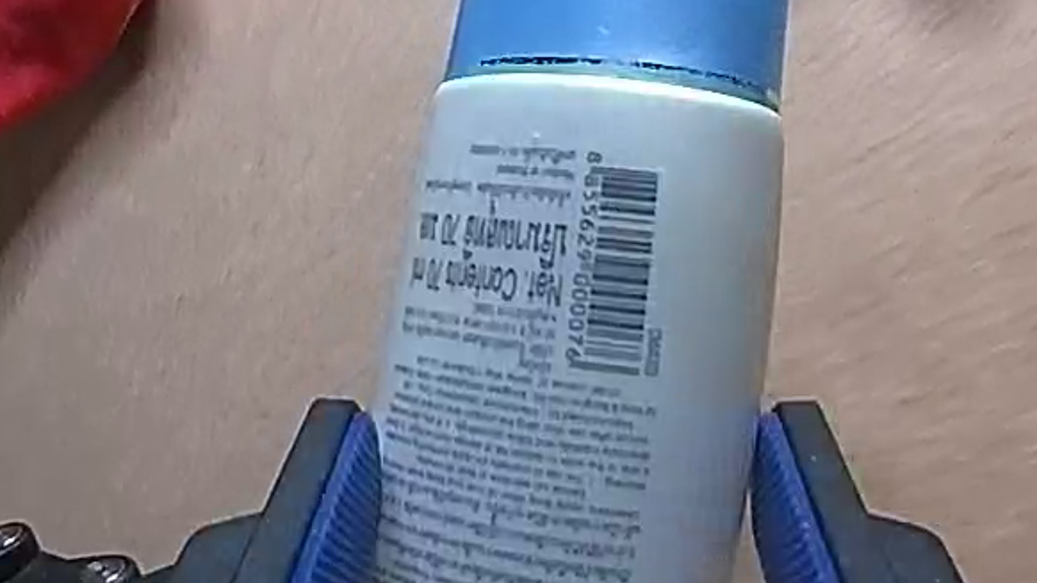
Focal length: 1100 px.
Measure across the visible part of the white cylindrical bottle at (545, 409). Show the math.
True size ≈ 3.7 cm
Endpoints: (381, 383), (752, 443)
Size in the image = √((752 - 381)² + (443 - 383)²) = 376 px
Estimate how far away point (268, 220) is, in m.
0.281
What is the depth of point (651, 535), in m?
0.097
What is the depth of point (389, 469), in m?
0.105
